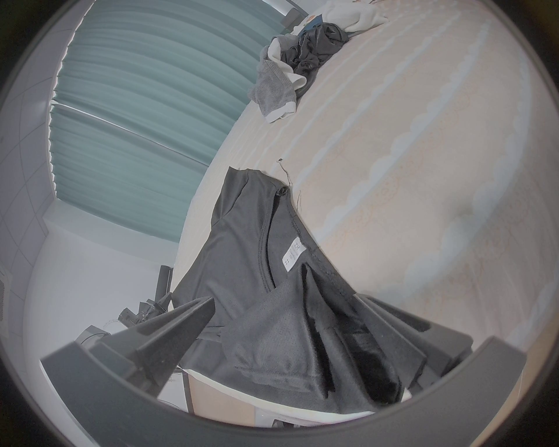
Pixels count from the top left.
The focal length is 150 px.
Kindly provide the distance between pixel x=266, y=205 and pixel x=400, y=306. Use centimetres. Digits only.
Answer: 18.5
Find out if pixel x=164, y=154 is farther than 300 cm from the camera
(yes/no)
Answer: No
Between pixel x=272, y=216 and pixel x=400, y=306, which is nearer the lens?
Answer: pixel x=400, y=306
